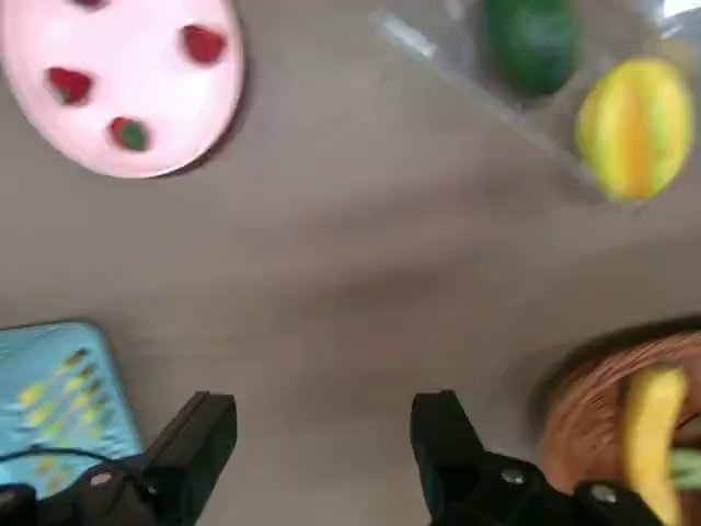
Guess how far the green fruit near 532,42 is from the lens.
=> Around 11.5in.
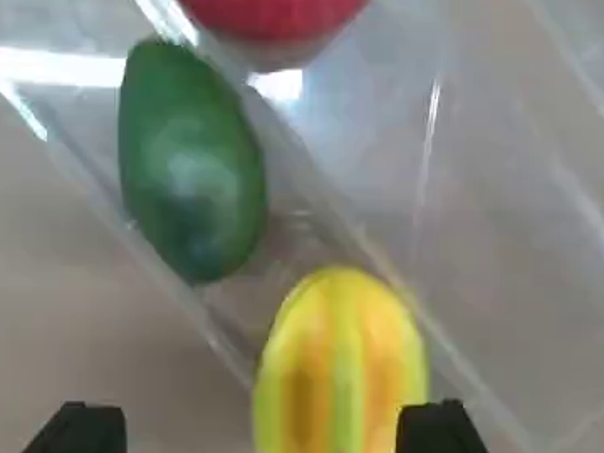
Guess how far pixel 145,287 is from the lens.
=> Around 12.8in.
